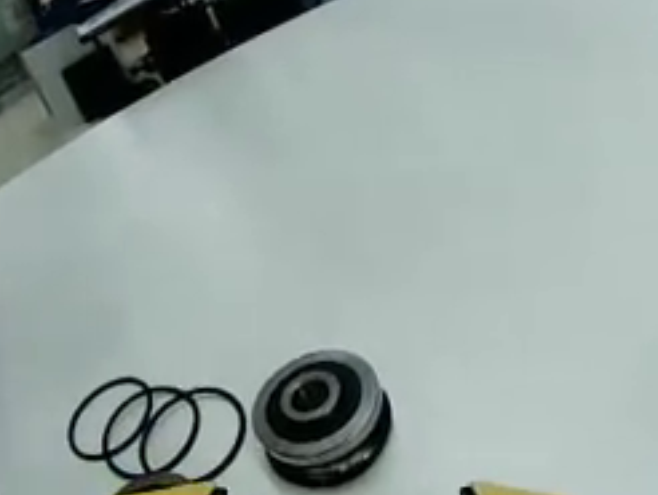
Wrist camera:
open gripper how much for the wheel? I'd say 4.0 cm.
